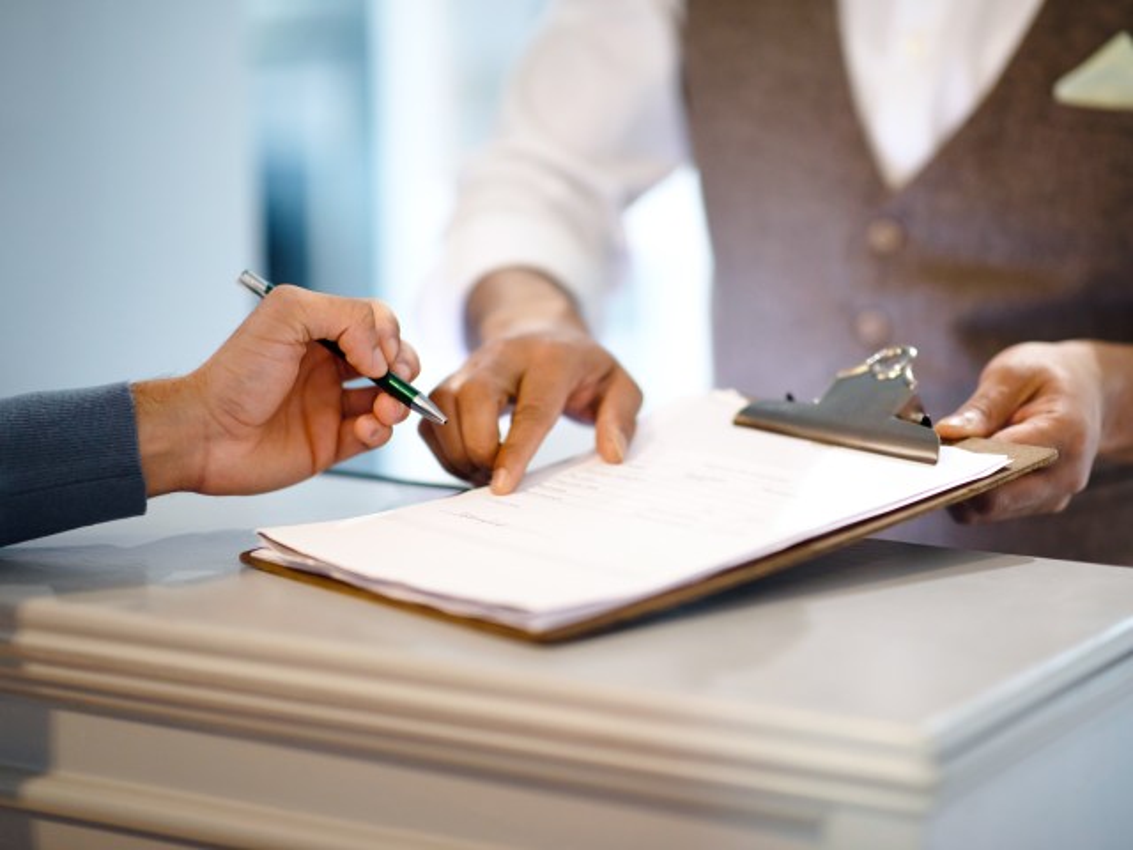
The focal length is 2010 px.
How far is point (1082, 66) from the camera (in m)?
1.173
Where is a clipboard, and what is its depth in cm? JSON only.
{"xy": [793, 418], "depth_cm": 92.8}
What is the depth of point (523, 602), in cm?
71.7
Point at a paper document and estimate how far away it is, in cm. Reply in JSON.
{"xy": [616, 519], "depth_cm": 81.6}
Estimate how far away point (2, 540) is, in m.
0.822
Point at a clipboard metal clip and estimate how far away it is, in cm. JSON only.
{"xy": [859, 409], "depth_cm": 90.9}
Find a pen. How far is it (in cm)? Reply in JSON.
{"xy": [383, 381], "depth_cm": 90.3}
